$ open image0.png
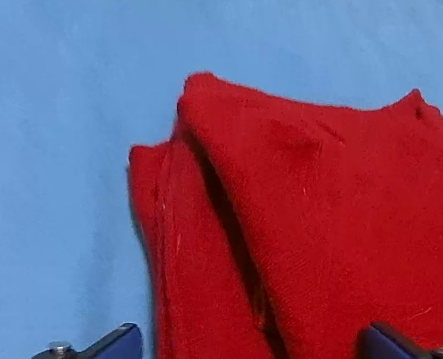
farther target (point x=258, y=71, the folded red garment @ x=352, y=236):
point x=258, y=71
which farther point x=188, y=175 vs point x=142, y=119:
point x=142, y=119
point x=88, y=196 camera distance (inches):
7.2
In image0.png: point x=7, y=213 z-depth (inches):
6.5
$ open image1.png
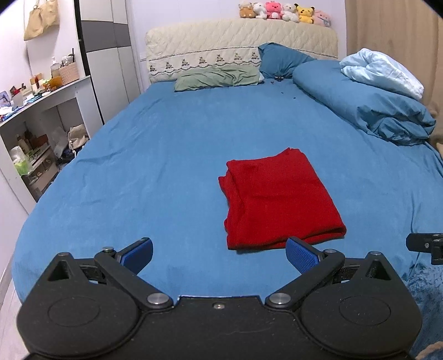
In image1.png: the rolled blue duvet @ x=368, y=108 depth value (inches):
22.9
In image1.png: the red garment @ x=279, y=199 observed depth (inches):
15.4
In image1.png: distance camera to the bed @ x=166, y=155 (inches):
24.1
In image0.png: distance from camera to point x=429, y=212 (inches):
7.3
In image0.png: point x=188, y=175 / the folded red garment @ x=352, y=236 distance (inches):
2.8
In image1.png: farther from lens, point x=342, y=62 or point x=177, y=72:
point x=177, y=72
